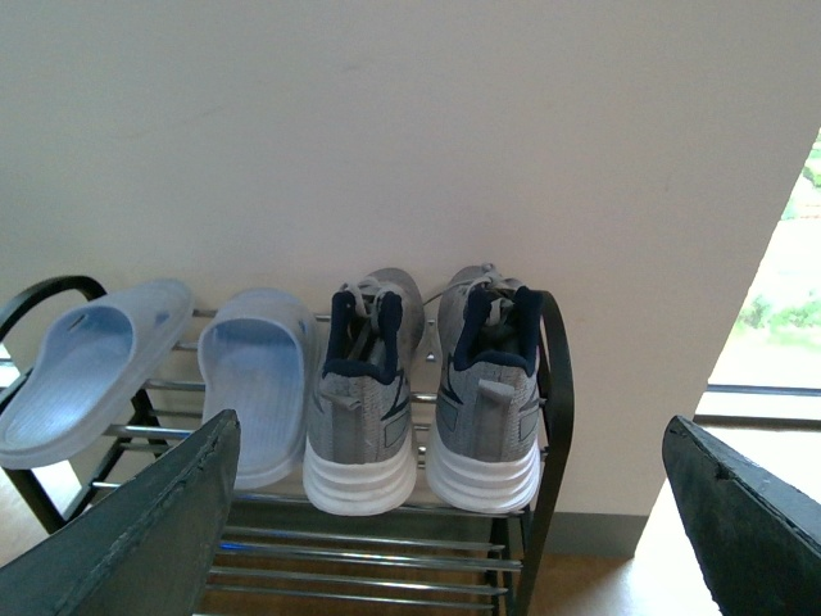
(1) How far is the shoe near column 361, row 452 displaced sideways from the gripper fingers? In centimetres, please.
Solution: 4.2 centimeters to the left
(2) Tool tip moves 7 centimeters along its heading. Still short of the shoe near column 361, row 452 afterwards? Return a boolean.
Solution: true
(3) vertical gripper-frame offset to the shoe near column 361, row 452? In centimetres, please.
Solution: 18.3 centimeters down
